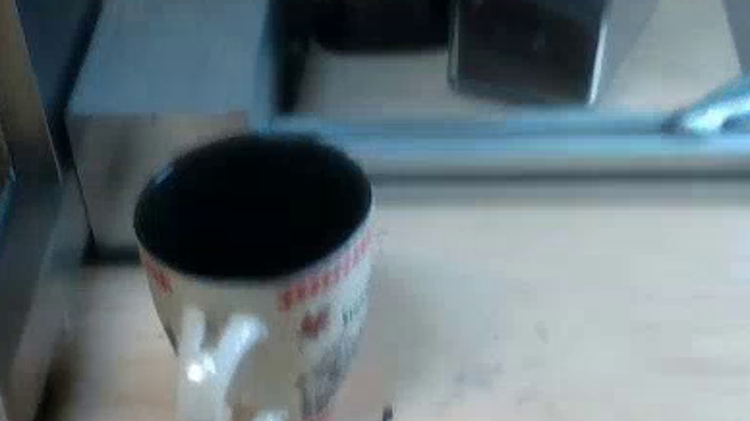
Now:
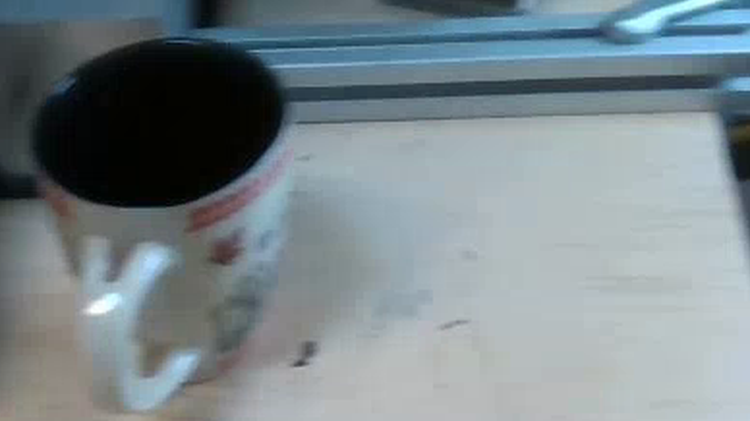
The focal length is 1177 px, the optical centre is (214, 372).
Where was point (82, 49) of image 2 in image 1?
[177, 137]
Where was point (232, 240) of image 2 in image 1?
[319, 315]
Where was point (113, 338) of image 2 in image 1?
[206, 402]
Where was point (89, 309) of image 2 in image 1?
[185, 374]
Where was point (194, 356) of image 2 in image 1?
[281, 419]
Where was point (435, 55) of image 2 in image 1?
[508, 145]
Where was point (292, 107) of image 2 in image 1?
[374, 193]
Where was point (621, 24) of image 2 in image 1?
[685, 121]
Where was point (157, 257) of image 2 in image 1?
[250, 329]
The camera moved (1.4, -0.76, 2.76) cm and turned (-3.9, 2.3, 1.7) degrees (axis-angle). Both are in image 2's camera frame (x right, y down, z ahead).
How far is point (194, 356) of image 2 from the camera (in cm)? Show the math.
In image 1: (281, 419)
Lens distortion: small
Without the rotation = (281, 419) rotated by (3.9, -2.3, -1.7) degrees = (234, 338)
Disparity in x = 234 − 194 = 40 px
Pixels from centre = 234 − 214 = 20 px
Depth = (focal length × move right − pixels from centre × move ahead) ÷ disparity = (1177 × 1.4 − 20 × 2.76) ÷ 40 = (1647.8 − 55.2) ÷ 40 = 1592.6 ÷ 40 = 39.8 cm
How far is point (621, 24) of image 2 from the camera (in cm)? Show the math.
In image 1: (685, 121)
Lens distortion: small
Without the rotation = (685, 121) rotated by (3.9, -2.3, -1.7) degrees = (630, 27)
Disparity in x = 630 − 621 = 9 px, too small to triangulate
Depth ≈ 48.4 cm
